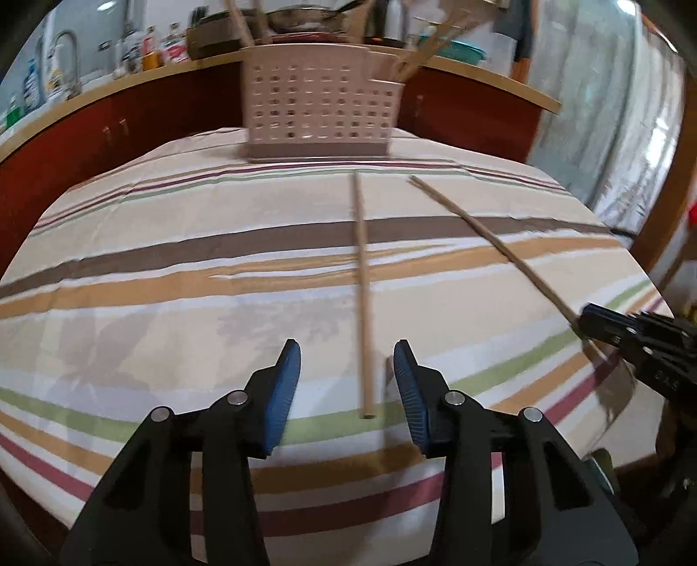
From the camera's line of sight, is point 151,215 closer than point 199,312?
No

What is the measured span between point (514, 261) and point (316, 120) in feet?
0.827

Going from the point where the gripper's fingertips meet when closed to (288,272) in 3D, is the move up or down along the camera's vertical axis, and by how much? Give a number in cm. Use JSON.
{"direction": "up", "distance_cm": 4.1}

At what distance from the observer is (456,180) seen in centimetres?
30.3

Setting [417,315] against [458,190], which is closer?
[417,315]

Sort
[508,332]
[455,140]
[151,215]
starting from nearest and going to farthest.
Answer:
[508,332], [151,215], [455,140]

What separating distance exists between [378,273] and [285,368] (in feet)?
0.323

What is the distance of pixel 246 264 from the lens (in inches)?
6.65

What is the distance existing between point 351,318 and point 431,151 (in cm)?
33.1

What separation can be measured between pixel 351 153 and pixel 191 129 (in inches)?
31.41

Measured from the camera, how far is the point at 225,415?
0.218 ft

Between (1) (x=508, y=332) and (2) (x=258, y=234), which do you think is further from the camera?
(2) (x=258, y=234)

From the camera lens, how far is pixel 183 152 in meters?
0.329

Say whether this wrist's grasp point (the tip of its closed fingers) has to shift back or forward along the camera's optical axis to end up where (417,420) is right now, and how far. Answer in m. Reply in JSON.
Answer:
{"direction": "back", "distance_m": 0.057}

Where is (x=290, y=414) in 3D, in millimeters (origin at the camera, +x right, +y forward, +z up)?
(-26, 108, -60)

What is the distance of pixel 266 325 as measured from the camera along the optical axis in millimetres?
139

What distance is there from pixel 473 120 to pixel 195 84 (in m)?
0.904

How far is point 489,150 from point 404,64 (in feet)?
1.555

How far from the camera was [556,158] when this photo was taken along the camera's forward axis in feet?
3.493

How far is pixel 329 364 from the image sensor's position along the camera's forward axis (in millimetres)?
127

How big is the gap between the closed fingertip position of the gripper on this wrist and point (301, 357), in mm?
24

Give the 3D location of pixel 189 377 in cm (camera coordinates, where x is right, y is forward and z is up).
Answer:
(-8.0, 11.1, -4.8)

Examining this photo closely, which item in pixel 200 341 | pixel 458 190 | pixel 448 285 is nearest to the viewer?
pixel 200 341

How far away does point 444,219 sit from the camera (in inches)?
9.09

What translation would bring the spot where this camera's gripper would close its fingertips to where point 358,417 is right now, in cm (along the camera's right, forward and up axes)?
(0.4, -2.1, -2.6)

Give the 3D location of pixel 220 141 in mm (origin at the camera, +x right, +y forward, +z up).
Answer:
(-223, 380, 241)

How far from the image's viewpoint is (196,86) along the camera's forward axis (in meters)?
0.638
